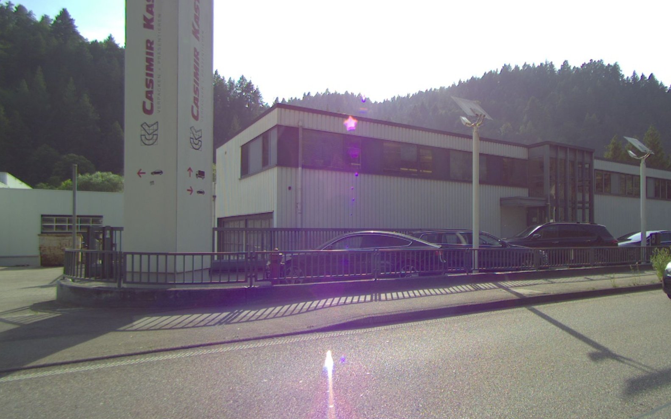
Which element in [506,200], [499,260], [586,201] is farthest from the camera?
[586,201]

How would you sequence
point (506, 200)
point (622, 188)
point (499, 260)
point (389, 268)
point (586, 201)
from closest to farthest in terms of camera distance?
point (389, 268) → point (499, 260) → point (506, 200) → point (586, 201) → point (622, 188)

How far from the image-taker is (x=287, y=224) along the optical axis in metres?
16.4

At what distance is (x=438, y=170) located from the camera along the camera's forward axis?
21050 millimetres

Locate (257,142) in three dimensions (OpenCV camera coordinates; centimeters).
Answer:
(-337, -279, 1843)

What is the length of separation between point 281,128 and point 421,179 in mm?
7380

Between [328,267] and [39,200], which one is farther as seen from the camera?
[39,200]

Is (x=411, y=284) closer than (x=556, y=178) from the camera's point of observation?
Yes

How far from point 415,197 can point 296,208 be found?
20.8 feet

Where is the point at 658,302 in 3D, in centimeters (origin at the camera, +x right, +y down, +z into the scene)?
(629, 174, 788)

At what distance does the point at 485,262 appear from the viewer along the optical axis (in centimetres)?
1044

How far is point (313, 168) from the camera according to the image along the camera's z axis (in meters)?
17.5

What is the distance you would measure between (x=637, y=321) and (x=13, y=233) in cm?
4674

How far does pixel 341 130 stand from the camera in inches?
714

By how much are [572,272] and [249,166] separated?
13886 millimetres

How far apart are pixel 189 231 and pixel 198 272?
893mm

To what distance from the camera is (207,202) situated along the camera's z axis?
889 centimetres

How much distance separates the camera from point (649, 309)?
719 cm

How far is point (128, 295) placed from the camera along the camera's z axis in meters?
6.96

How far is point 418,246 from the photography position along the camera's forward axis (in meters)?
9.37

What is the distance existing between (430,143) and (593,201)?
14.7 meters

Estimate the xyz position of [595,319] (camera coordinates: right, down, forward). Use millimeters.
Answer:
(4132, 1675, 6471)
